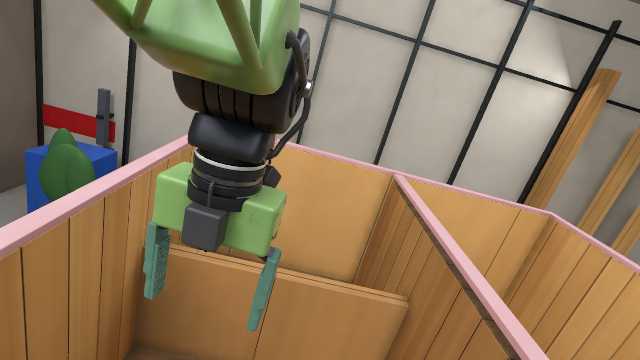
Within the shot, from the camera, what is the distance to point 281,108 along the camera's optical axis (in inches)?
8.92

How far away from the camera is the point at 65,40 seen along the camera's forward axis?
7.800ft

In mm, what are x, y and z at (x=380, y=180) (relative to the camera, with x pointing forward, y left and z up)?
(1206, -236, -2)

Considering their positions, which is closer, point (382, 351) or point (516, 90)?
point (382, 351)

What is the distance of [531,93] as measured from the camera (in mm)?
2535

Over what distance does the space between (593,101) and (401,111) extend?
144.8 cm

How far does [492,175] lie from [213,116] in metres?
3.003

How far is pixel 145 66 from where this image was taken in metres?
2.444

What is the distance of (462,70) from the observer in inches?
97.28

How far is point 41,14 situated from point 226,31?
3.190 meters

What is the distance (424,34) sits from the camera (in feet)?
7.811

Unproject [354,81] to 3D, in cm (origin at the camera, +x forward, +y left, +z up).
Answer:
(249.4, -27.8, 79.3)

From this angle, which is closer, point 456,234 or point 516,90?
point 456,234

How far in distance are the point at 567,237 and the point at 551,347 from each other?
1.320ft

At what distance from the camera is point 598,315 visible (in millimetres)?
991

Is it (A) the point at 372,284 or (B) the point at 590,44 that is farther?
(B) the point at 590,44

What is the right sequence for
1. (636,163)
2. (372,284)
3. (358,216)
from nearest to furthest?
(372,284)
(358,216)
(636,163)

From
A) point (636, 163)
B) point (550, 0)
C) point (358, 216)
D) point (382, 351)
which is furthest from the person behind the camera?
point (636, 163)

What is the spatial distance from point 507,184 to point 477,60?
3.755 ft

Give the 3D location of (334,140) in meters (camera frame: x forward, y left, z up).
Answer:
(2.655, -0.124, 0.339)

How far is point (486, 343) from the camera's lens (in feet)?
1.682

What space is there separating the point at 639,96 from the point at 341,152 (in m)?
2.488

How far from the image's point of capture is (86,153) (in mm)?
2273
